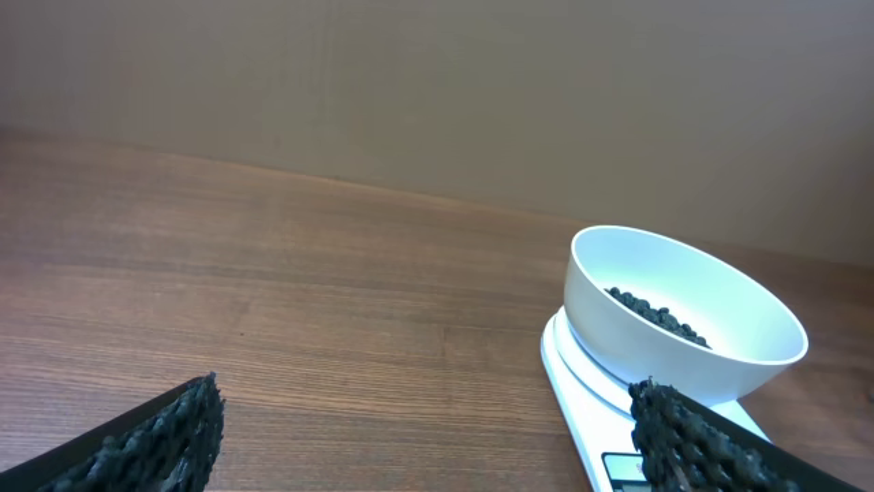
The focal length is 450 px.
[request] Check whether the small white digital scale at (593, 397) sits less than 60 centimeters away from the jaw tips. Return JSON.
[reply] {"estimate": true}
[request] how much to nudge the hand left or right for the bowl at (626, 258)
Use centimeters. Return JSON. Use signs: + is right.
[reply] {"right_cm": 17.0}
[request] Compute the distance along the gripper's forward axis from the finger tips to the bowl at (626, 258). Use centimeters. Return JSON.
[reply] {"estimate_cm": 28.5}
